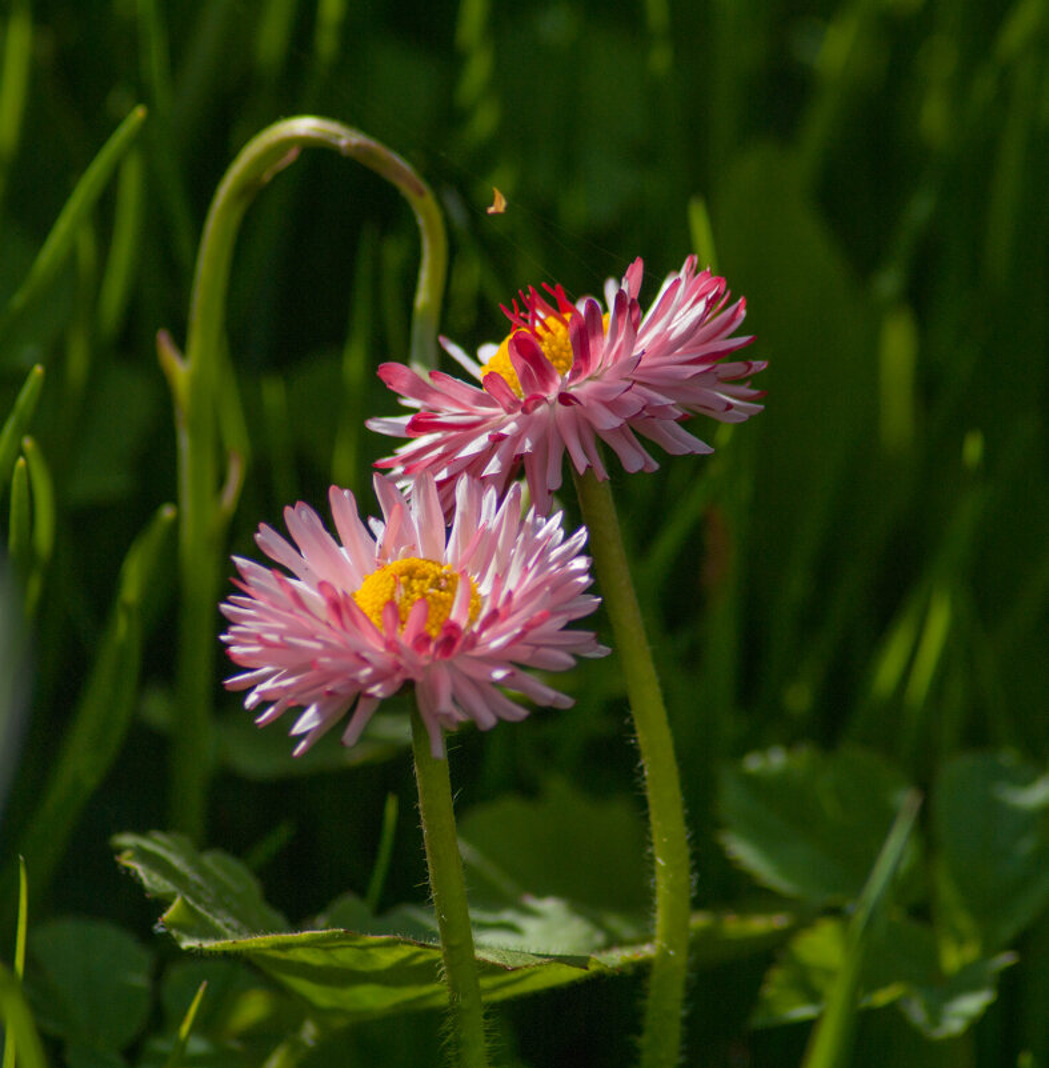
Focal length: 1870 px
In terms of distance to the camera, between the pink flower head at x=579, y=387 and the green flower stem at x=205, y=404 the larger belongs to the green flower stem.
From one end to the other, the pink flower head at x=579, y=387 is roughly 0.031 m.
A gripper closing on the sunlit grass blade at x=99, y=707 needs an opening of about 0.005 m.
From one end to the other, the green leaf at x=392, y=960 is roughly 0.051 m.
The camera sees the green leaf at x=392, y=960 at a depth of 0.150 m.
